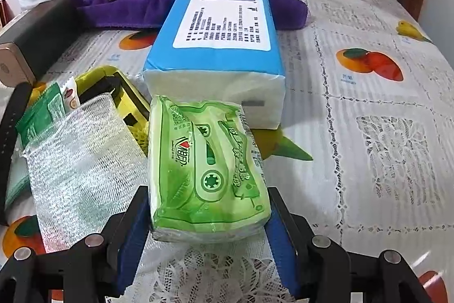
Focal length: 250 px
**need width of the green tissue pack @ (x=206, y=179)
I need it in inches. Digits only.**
2

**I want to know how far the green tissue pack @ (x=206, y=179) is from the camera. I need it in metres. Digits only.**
0.10

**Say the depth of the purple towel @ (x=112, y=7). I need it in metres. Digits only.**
0.28

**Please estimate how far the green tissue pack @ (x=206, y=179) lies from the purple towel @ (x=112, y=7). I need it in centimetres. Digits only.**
27

